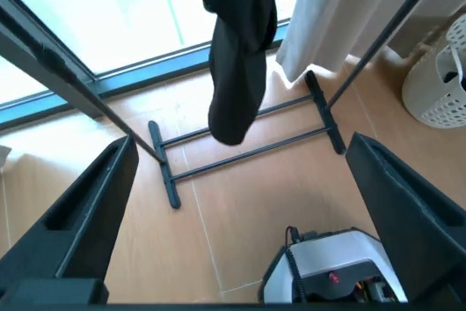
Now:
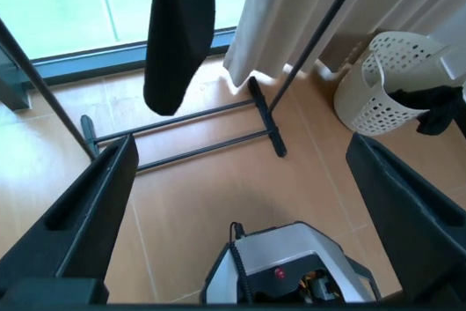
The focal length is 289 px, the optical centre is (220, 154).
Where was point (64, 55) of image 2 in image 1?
[132, 65]
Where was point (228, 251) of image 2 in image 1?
[283, 255]
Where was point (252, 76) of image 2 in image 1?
[309, 70]
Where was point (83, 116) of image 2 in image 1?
[150, 121]
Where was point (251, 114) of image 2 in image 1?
[309, 111]
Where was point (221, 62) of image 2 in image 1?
[274, 57]
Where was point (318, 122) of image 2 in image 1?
[383, 115]
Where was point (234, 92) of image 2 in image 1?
[289, 86]
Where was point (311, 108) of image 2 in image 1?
[375, 100]
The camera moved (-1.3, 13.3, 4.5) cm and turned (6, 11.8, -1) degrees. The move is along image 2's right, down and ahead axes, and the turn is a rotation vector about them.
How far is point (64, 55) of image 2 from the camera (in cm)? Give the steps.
In image 1: (132, 65)
Lens distortion: small
Corrected for the turn = (132, 65) rotated by (-6, -11.8, 1) degrees = (67, 89)
Disparity in y = 89 − 55 = 34 px
Pixels from centre = 89 − 154 = -65 px
Depth = (focal length × move down − pixels from centre × move ahead) ÷ disparity = (289 × 13.3 − (-65) × 4.5) ÷ 34 = (3843.7 − (-292.5)) ÷ 34 = 4136.2 ÷ 34 = 121.7 cm
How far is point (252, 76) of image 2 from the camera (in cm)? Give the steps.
In image 1: (309, 70)
Lens distortion: small
Corrected for the turn = (309, 70) rotated by (-6, -11.8, 1) degrees = (247, 106)
Disparity in y = 106 − 76 = 30 px
Pixels from centre = 106 − 154 = -48 px
Depth = (focal length × move down − pixels from centre × move ahead) ÷ disparity = (289 × 13.3 − (-48) × 4.5) ÷ 30 = (3843.7 − (-216)) ÷ 30 = 4059.7 ÷ 30 = 135.3 cm
